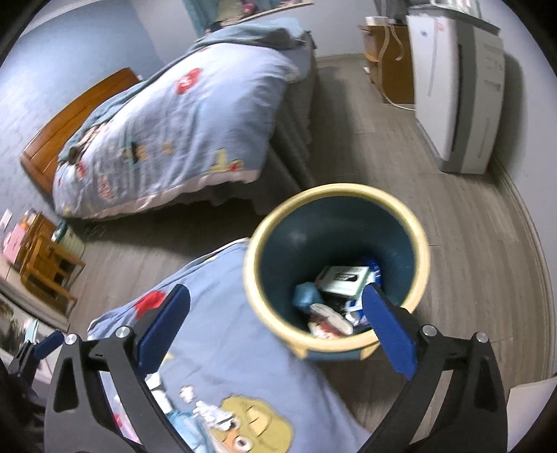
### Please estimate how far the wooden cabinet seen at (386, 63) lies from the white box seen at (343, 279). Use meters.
about 1.146 m

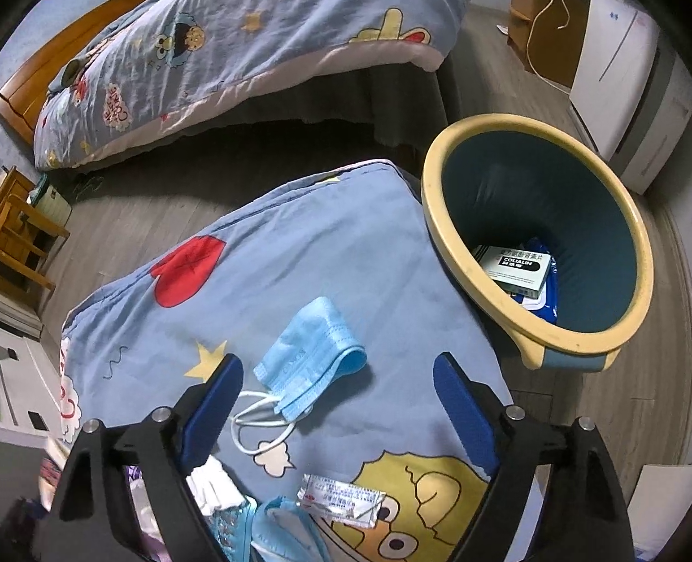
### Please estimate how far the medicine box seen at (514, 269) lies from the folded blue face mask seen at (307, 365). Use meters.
about 0.318 m

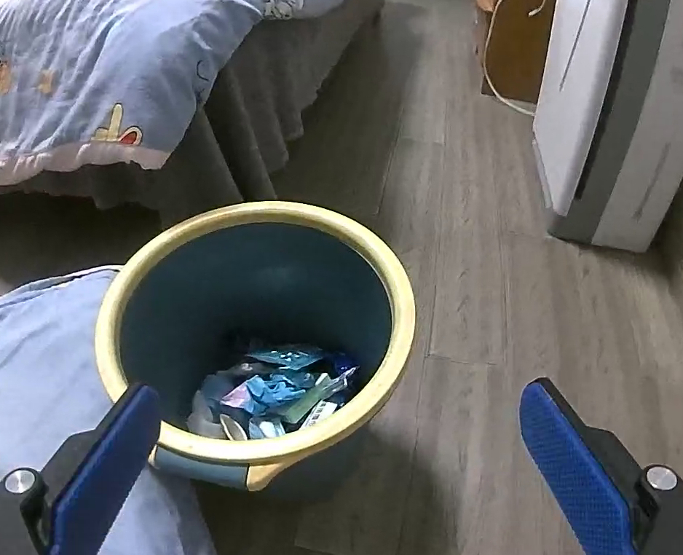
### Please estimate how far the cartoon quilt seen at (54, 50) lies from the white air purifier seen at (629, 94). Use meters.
about 0.853 m

